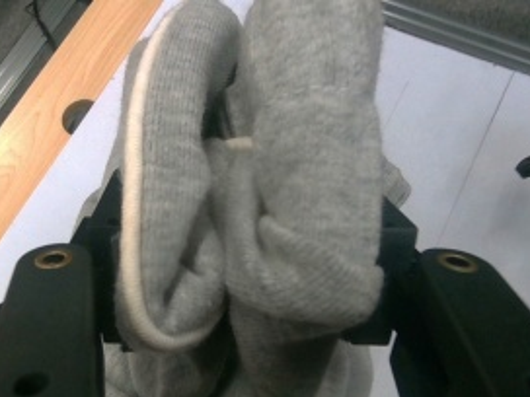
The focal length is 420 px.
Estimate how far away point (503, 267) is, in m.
0.397
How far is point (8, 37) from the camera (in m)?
1.337
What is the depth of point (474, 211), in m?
0.413
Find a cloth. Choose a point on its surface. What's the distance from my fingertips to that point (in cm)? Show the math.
Where the fingertips would meet: pixel (223, 215), depth ~ 10.8 cm
Cloth: pixel (260, 224), depth ~ 7.6 cm
Ahead = object depth - fingertip depth = 7.6 - 10.8 = -3.2 cm
Right of the fingertips ~ 0.5 cm
Down from the fingertips ~ 0.3 cm
Straight-line distance = sqrt(ahead**2 + right**2 + down**2) = sqrt((-3.2)**2 + 0.5**2 + 0.3**2) = 3.3 cm
